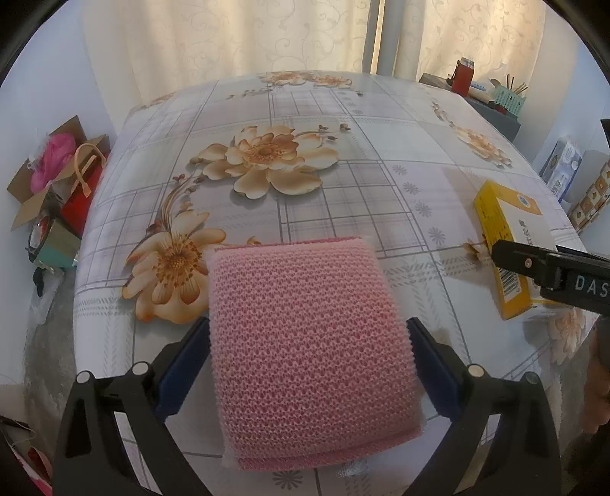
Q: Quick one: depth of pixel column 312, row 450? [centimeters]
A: 6.2 cm.
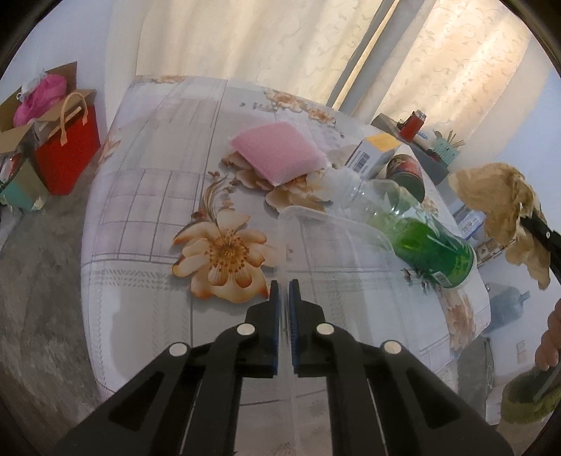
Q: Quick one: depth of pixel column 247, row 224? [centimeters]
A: 18.8 cm.
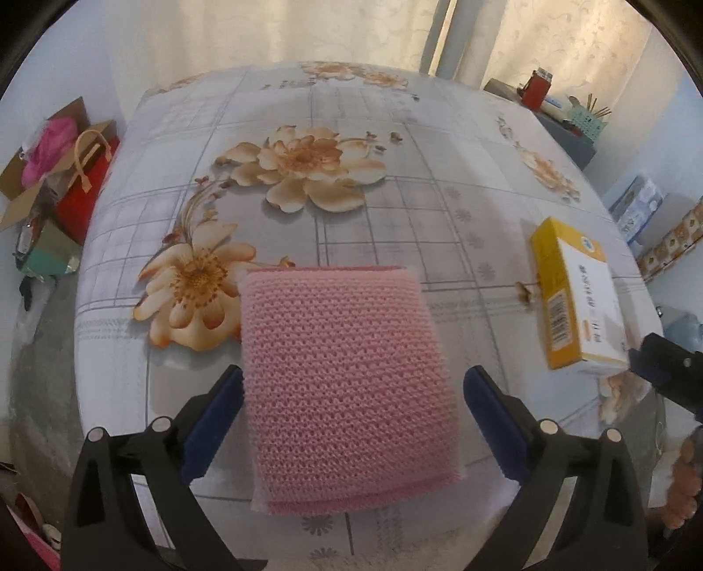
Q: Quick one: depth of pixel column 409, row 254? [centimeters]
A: 16.0 cm.
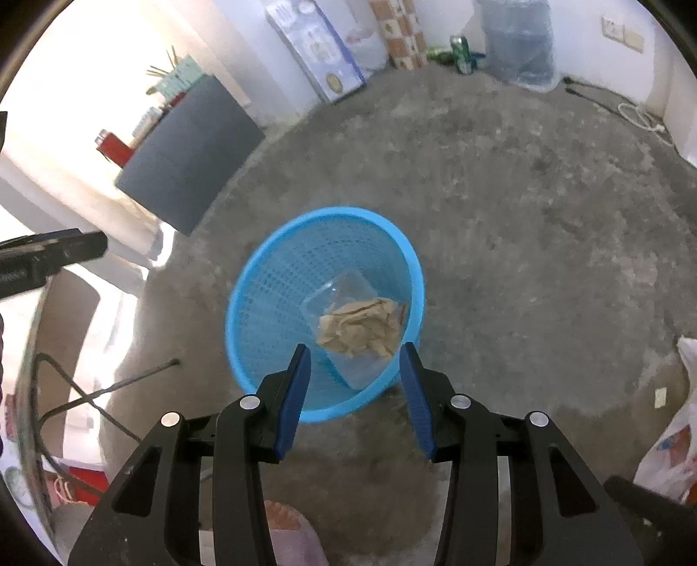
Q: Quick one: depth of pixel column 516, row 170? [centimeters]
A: 49.0 cm.
